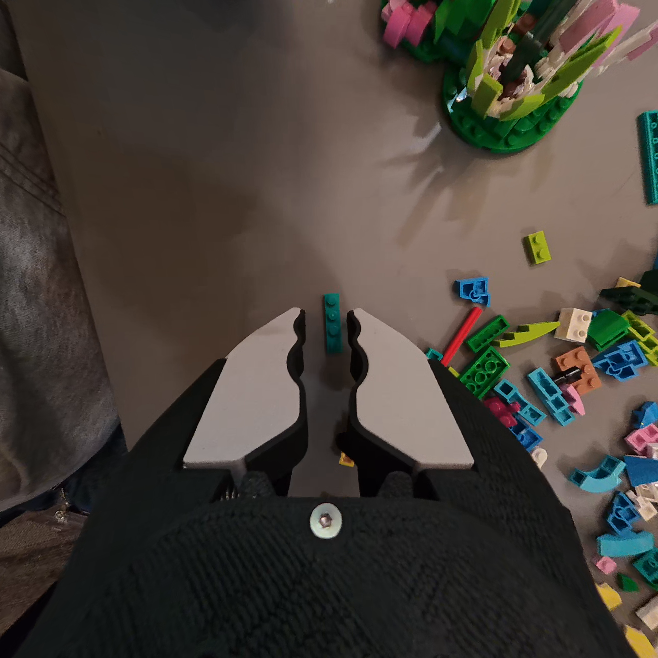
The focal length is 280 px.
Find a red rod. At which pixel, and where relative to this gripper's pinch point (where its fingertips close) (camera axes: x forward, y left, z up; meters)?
(463, 333), offset (0.002, -0.072, -0.010)

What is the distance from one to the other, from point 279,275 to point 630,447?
0.215 meters

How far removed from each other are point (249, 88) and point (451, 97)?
107 millimetres

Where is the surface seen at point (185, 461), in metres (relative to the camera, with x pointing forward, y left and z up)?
(0.064, 0.033, -0.030)

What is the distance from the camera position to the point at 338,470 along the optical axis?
0.152 metres

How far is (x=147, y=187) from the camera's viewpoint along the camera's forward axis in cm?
14.9

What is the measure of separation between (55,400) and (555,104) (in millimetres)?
321

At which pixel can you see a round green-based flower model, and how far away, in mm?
(516, 89), 125 mm

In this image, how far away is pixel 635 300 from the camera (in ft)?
0.456

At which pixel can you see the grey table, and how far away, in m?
(214, 178), 0.149 m

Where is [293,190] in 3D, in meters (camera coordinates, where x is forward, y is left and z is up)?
(0.150, 0.019, 0.075)

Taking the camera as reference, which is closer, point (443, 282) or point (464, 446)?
point (464, 446)

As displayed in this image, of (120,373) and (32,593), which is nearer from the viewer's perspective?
(120,373)

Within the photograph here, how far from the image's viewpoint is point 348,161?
14.9 centimetres

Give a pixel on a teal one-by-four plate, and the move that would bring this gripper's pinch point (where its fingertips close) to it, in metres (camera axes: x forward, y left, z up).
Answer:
(333, 324), offset (0.004, -0.003, -0.006)

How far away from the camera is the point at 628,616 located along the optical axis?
0.153 metres

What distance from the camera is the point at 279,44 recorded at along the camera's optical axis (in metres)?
0.148

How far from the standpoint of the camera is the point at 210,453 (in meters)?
0.065

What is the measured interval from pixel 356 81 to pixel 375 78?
0.033ft

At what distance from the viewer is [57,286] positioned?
160mm
